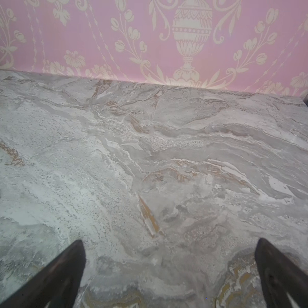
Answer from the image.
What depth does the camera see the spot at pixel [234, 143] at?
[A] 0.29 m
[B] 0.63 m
[A] 0.29 m

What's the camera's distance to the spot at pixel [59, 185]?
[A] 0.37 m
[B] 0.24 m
[B] 0.24 m

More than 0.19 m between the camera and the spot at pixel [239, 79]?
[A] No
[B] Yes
[B] Yes

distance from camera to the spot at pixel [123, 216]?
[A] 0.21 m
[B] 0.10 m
[A] 0.21 m

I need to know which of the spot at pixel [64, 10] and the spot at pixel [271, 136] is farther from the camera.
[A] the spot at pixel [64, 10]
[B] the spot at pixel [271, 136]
[A] the spot at pixel [64, 10]

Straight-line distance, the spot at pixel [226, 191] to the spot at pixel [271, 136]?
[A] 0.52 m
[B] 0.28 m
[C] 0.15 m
[C] 0.15 m

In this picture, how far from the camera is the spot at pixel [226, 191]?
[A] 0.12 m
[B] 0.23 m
[B] 0.23 m

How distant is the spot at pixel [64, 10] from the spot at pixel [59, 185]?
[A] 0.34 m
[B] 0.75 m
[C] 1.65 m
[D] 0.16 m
[A] 0.34 m

